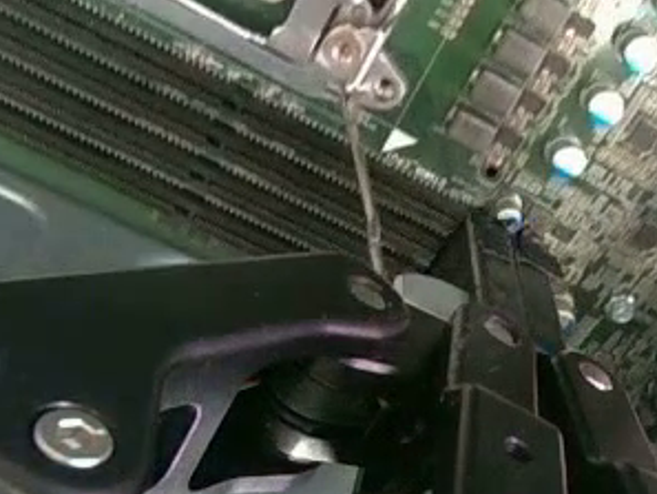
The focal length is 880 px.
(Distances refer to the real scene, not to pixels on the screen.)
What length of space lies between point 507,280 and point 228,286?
0.181 ft

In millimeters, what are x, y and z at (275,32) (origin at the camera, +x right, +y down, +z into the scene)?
(-11, -46, 196)

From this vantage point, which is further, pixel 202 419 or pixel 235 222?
pixel 235 222

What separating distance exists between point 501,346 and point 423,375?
0.039 feet

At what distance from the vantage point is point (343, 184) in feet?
0.710

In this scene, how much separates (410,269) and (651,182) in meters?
0.063

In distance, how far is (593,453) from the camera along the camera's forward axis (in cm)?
10.0

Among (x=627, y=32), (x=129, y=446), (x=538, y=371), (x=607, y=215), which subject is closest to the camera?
(x=129, y=446)

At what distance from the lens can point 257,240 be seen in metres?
0.227

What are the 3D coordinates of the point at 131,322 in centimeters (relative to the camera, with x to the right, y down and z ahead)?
(-1.9, 0.7, 8.7)

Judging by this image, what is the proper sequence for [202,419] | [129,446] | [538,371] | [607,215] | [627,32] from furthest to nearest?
1. [607,215]
2. [627,32]
3. [538,371]
4. [202,419]
5. [129,446]

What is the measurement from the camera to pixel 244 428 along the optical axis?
0.354 ft

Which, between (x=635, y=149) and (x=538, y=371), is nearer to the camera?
(x=538, y=371)

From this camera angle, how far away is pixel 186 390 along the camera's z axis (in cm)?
8.9

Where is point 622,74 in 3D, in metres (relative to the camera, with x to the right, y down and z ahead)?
(0.067, -0.039, 0.197)

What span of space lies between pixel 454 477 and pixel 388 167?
0.138 meters

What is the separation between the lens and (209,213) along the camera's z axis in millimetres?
224

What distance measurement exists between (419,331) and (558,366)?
21 mm

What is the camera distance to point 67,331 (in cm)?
8.2

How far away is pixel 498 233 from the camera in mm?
154

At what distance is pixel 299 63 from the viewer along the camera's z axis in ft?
0.665

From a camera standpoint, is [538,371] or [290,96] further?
[290,96]
